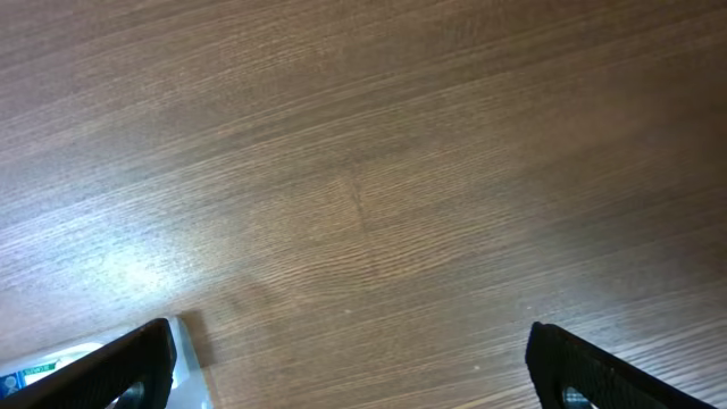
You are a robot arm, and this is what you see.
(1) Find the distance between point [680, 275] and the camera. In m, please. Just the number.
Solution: 0.310
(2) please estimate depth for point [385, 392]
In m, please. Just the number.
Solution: 0.315
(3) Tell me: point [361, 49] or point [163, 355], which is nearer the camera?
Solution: point [163, 355]
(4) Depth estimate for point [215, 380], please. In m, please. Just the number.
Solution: 0.319
